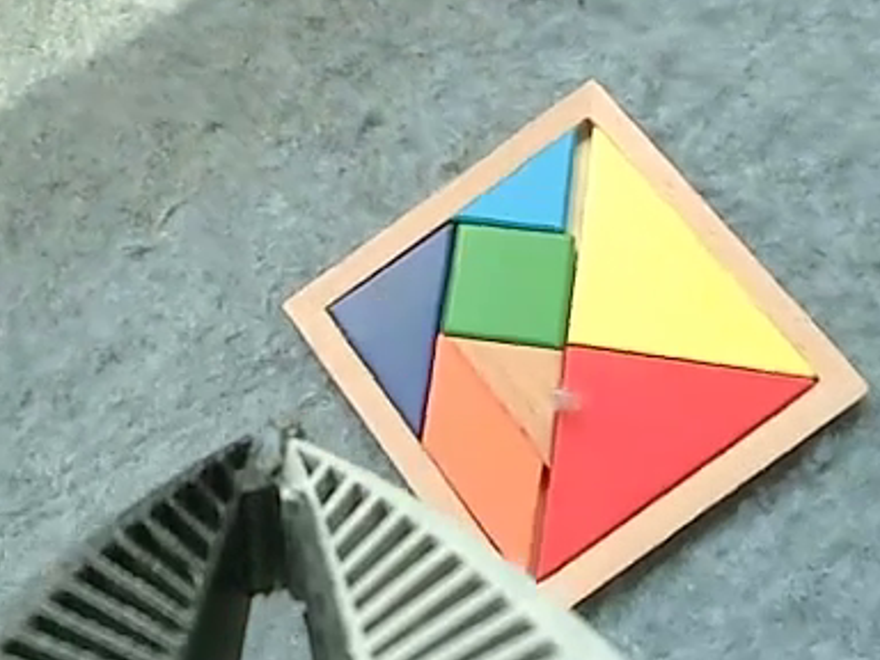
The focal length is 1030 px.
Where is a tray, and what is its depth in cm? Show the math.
Position in the image: (317, 308)
Edges: (452, 181), (698, 519)
Span in pixels = sqrt((698 - 452)**2 + (519 - 181)**2) = 418 px
Actual span ~ 12.2 cm
Distance = focal length * actual span / span in pixels = 1030 * 12.2 / 418 = 30.1 cm
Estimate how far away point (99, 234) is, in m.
0.35
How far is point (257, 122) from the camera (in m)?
0.35
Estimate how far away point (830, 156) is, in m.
0.31
